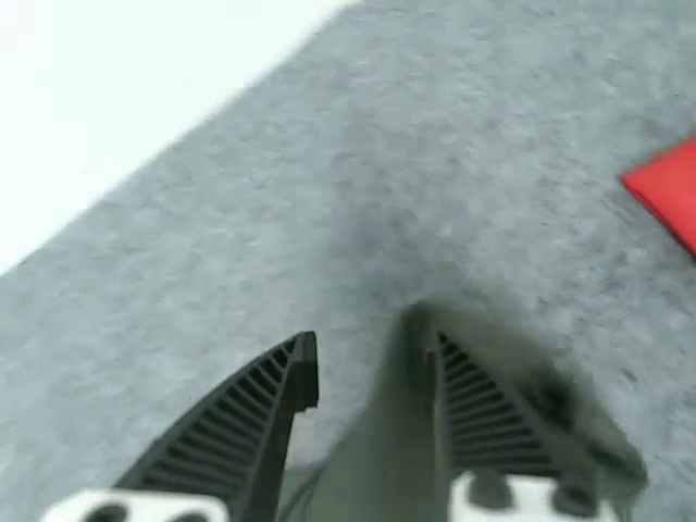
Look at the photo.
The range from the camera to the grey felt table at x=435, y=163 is 31.2 cm.
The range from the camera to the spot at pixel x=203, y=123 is 35.5 cm.
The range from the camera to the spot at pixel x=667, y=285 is 26.3 cm.
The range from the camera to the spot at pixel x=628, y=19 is 32.4 cm.
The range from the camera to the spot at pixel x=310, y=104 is 34.4 cm.
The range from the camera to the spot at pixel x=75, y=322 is 31.6 cm.
